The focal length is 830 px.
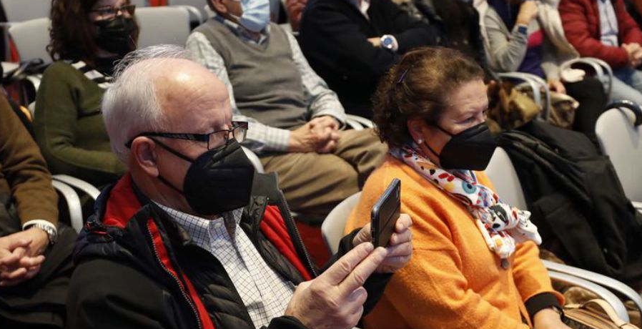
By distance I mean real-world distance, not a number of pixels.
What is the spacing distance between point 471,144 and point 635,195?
114 centimetres

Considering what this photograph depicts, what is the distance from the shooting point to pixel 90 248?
1.37 metres

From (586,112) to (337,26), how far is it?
1.44 m

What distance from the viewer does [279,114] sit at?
10.5ft

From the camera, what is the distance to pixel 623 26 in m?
4.96

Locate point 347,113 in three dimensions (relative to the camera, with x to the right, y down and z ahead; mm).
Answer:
(121, -229, 3738)

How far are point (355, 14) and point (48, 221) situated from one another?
1.90 meters

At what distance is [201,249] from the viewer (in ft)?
4.62

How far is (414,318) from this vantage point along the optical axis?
5.82 feet

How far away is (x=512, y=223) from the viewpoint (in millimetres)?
2011

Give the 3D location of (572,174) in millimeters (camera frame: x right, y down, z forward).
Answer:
(733, 31, 2410)

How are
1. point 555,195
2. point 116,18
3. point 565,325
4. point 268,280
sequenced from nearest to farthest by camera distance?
1. point 268,280
2. point 565,325
3. point 555,195
4. point 116,18

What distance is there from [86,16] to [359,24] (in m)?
1.37

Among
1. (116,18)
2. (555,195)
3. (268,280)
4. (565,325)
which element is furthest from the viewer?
(116,18)

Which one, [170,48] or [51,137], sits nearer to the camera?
[170,48]

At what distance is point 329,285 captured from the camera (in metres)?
1.32

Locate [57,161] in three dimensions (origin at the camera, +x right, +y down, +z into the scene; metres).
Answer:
(-0.85, -0.01, 2.69)

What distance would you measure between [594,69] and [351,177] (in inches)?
87.0

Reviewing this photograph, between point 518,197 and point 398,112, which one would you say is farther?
point 518,197

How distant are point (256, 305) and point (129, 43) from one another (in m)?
1.65

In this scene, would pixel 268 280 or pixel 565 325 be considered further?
pixel 565 325

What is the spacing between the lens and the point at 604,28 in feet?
15.5

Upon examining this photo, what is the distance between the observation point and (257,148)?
302 centimetres
